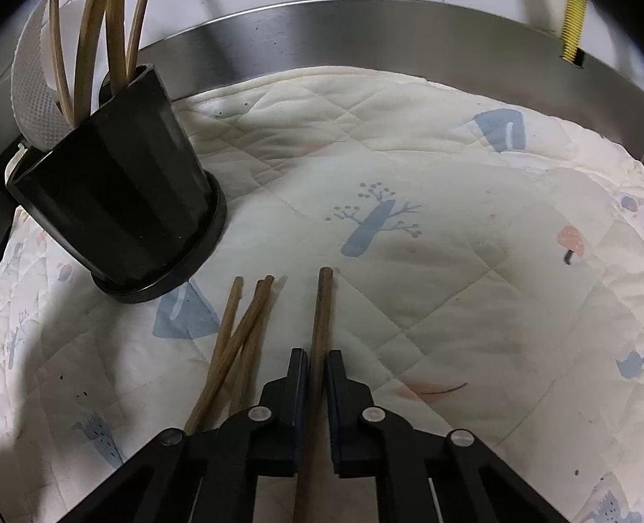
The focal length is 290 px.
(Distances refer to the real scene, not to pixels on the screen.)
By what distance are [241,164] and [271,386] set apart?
0.575 feet

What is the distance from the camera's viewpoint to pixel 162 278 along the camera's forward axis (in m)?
0.148

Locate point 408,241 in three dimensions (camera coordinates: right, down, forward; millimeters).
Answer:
(48, -11, 154)

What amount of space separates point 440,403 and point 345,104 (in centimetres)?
20.5

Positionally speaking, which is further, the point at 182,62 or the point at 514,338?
the point at 182,62

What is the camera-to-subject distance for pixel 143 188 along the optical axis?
0.116 metres

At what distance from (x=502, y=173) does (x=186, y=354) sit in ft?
0.772

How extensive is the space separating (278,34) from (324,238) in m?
0.166

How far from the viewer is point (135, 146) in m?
0.101

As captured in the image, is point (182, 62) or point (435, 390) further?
point (182, 62)

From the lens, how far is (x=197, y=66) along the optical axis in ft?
0.613

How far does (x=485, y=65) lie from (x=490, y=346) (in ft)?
0.707

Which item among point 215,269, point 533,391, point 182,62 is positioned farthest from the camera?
point 182,62

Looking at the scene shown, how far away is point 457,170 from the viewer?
179 millimetres

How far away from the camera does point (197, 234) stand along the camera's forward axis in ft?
0.524

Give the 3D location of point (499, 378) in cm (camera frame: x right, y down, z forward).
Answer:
(8.4, 5.3, 10.8)

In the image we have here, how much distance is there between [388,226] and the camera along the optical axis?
0.161 meters

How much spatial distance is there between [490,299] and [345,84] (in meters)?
0.180

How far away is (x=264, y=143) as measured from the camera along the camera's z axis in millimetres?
219

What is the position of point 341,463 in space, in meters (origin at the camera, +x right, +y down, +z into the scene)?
(0.006, 0.053, 0.063)

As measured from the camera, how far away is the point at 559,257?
135 mm

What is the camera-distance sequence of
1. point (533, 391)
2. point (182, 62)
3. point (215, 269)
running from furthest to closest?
point (182, 62)
point (215, 269)
point (533, 391)
